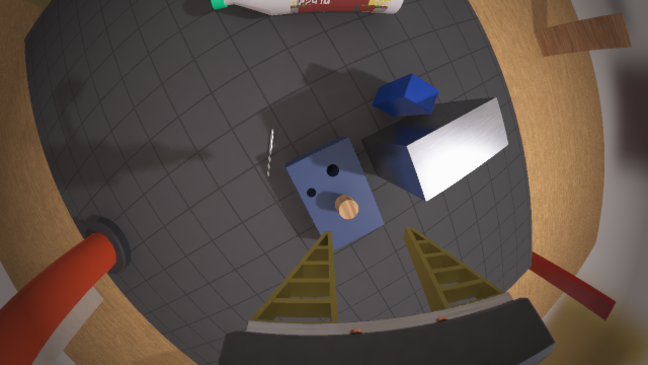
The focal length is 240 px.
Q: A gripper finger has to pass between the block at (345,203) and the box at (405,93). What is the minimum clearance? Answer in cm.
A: 5.3
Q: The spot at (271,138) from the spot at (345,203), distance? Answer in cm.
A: 10.9
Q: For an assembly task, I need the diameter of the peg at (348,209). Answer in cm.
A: 2.1
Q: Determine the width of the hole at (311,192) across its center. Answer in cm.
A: 1.0
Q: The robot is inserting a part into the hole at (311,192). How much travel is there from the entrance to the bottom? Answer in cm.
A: 1.9
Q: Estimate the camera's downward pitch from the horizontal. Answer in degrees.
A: 75
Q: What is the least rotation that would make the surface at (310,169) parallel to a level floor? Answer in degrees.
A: 0
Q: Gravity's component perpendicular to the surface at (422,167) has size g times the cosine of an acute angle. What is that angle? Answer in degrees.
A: 0
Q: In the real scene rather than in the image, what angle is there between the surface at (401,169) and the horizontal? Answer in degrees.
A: 90
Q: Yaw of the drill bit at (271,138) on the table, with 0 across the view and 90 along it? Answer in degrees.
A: 83
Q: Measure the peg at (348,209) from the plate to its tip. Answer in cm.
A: 2.0
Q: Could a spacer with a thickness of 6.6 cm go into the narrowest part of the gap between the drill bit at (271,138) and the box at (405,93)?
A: Yep.
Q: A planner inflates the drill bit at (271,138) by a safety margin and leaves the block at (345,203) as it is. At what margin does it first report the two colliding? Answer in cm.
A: 1.7
